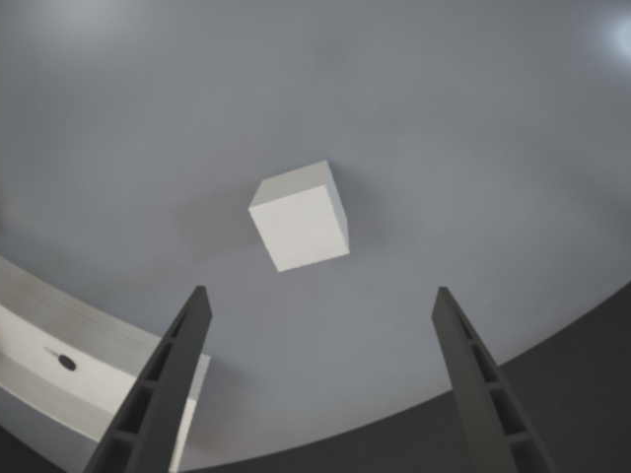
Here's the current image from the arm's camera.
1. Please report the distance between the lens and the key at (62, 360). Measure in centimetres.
28.9 centimetres
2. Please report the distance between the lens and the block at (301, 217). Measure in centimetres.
15.8 centimetres
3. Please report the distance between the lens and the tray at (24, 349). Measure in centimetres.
29.8 centimetres
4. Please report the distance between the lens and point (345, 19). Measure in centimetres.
14.5 centimetres
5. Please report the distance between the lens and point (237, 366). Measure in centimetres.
27.2 centimetres
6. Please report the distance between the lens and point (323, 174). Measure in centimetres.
16.2 centimetres
